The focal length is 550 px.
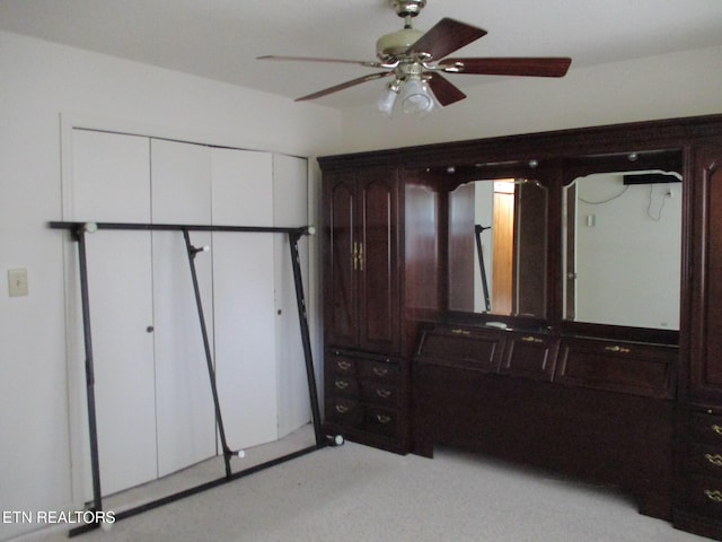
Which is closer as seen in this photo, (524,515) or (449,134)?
(524,515)

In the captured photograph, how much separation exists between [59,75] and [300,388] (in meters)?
2.52

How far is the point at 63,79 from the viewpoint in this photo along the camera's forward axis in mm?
2787

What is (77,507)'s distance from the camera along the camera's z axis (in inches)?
112

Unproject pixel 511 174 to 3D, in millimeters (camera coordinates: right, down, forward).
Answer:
(952, -610, 3506)

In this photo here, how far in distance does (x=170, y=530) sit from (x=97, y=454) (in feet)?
1.69

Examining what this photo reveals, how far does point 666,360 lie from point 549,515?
0.97 meters

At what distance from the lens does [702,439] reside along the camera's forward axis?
260 centimetres

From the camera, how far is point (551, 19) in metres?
2.48

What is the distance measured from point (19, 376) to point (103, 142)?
1.25 meters

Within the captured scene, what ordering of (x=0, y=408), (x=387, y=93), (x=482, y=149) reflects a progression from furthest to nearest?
1. (x=482, y=149)
2. (x=0, y=408)
3. (x=387, y=93)

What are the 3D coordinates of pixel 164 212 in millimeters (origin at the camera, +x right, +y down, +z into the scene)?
(-1150, -339, 3240)

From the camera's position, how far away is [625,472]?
2.81 meters

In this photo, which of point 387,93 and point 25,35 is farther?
point 25,35

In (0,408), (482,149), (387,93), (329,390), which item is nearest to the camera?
(387,93)

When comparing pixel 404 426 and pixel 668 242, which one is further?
pixel 404 426

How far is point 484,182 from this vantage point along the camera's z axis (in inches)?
143

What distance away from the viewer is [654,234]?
9.99ft

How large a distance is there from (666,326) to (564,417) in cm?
74

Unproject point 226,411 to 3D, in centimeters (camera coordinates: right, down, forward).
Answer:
(-88, 91, 360)

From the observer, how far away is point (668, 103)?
2.99m

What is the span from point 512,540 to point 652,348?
1.18 m

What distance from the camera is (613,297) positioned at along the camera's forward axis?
3197 millimetres
